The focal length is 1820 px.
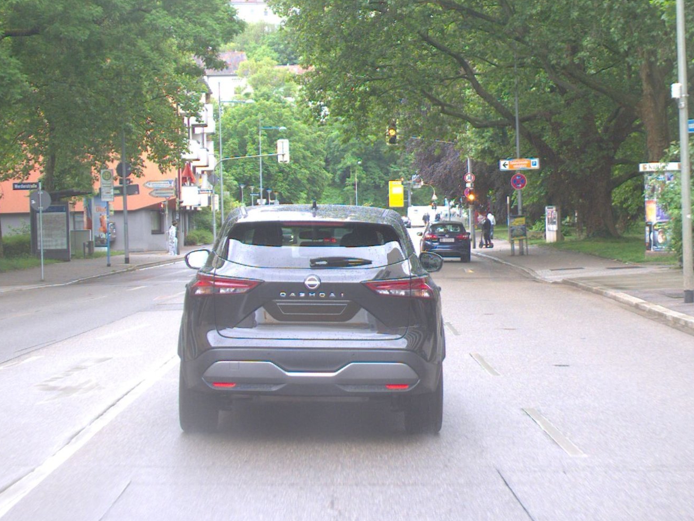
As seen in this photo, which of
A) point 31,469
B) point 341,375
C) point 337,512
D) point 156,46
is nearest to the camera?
point 337,512

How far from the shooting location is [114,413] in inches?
545

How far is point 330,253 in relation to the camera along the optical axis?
11.5 meters

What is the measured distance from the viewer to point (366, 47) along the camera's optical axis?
66.7m

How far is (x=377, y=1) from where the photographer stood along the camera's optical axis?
65.0 metres

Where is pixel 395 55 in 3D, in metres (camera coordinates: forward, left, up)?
(78.16, -2.09, 8.75)

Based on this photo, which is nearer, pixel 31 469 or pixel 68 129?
pixel 31 469

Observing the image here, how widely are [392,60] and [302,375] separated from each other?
67343 mm

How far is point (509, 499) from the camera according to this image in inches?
388

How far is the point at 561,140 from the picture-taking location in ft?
255

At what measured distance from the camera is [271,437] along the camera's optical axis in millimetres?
12106

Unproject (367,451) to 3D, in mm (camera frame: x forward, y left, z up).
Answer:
(11719, -135, -1221)

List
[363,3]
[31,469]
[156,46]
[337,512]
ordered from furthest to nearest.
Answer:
[363,3] > [156,46] > [31,469] > [337,512]

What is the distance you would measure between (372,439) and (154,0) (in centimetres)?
3844

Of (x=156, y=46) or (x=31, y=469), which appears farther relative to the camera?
(x=156, y=46)

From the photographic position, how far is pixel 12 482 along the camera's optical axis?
10.4 m

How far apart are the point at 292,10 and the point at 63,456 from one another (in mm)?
66523

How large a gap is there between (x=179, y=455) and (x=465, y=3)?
56490 millimetres

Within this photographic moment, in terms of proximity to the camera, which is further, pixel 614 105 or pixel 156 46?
pixel 614 105

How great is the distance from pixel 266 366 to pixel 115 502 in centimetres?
198

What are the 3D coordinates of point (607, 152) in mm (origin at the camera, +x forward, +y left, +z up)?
(68054, -9768, 4051)

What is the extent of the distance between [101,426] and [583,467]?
147 inches

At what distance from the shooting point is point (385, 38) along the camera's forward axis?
67846mm
